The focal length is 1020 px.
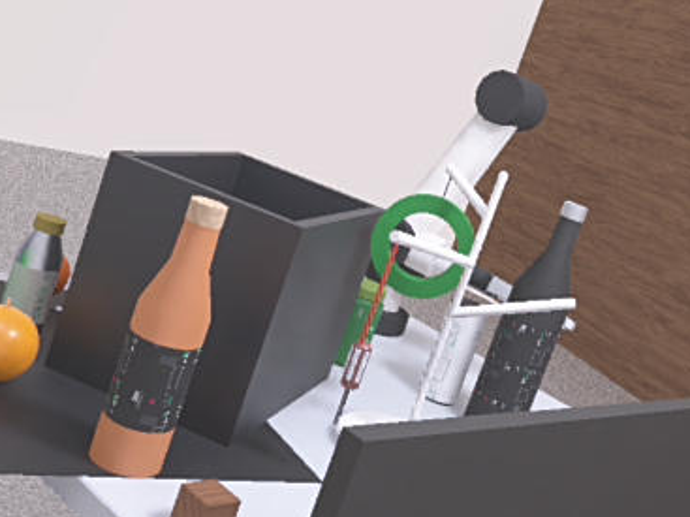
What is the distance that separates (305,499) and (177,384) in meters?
0.167

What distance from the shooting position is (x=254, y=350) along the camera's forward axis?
947 millimetres

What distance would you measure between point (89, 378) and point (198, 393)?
0.367ft

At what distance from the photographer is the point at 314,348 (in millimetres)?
1132

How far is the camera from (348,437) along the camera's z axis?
629mm

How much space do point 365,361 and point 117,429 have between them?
0.223m

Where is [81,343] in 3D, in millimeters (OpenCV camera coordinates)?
(-249, 80, 998)

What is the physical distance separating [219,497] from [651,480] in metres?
0.440

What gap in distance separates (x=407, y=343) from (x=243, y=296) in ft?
2.038

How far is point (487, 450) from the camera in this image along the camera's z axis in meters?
0.730

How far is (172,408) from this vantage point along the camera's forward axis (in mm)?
850

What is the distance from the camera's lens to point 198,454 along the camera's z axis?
93.2cm

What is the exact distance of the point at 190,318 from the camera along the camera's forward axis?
828 mm

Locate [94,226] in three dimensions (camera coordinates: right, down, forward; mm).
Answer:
(-233, -30, 982)

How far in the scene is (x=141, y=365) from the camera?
831 millimetres

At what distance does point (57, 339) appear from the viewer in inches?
39.60

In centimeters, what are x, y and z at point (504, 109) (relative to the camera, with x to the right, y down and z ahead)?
(22.3, -20.7, 139.8)
